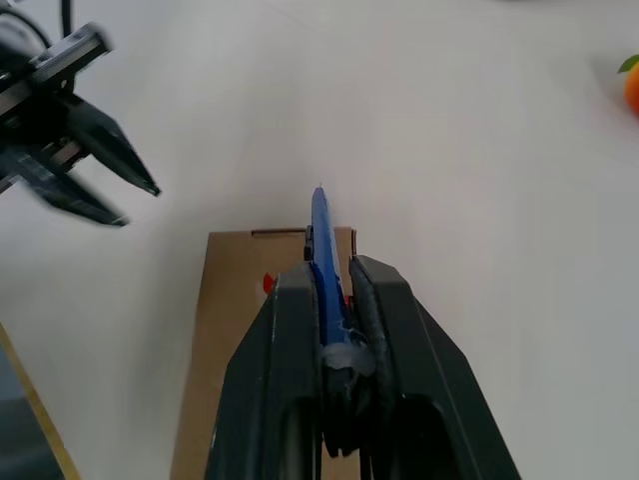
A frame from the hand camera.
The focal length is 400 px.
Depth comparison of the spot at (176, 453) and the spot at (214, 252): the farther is the spot at (214, 252).
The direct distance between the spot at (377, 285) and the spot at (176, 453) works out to 6.4 in.
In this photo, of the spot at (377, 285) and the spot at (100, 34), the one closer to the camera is the spot at (377, 285).
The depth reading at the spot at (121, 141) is 7.3 in.
